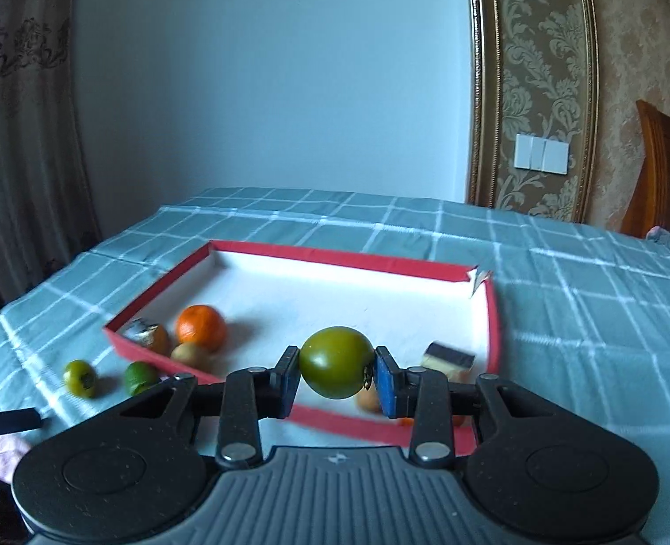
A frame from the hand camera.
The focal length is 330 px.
Does the green tomato at (x=335, y=363) fall at a range of less than 50 mm from the camera? Yes or no?
No
Is it the case that the spot at (x=78, y=361) is closer to the camera than the spot at (x=257, y=250)? Yes or no?
Yes
distance camera the spot at (x=91, y=400)
Roughly 209 mm
So how far away from us is the spot at (x=412, y=254) in this picture?
Roughly 422 mm
From the spot at (x=91, y=400), how far is the spot at (x=78, y=361)?
Roughly 35 mm
The red box at (x=340, y=257) — depth?
Roughly 352 mm
